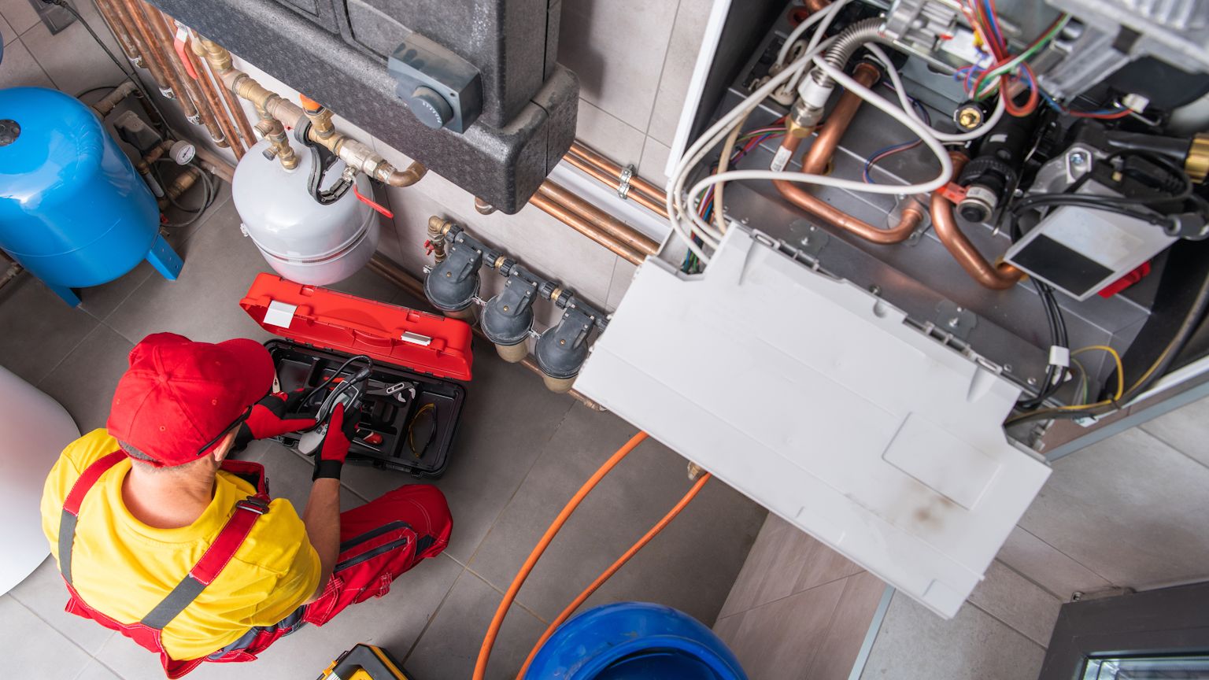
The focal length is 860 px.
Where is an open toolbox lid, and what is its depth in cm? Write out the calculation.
Position in the image: (360, 327)
Edge pixels: (245, 297), (471, 356)
Size in pixels = sqrt((471 - 245)**2 + (356 - 297)**2) = 234 px
Actual size ~ 51.6 cm
Distance = focal length * actual size / size in pixels = 860 * 51.6 / 234 = 189.6 cm
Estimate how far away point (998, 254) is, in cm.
103.8
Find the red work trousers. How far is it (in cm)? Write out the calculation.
Position in the image: (364, 559)
Edge pixels: (214, 661), (444, 497)
Size in pixels = sqrt((444 - 214)**2 + (661 - 497)**2) = 282 px
Actual size ~ 58.2 cm
Distance = focal length * actual size / size in pixels = 860 * 58.2 / 282 = 177.5 cm
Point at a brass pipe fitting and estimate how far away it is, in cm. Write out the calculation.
Position in the image: (295, 115)
Edge pixels: (201, 40), (408, 185)
Size in pixels = sqrt((408 - 201)**2 + (185 - 40)**2) = 253 px
Actual size ~ 44.8 cm
Distance = focal length * actual size / size in pixels = 860 * 44.8 / 253 = 152.3 cm
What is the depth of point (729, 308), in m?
0.995
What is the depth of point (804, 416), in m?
0.986
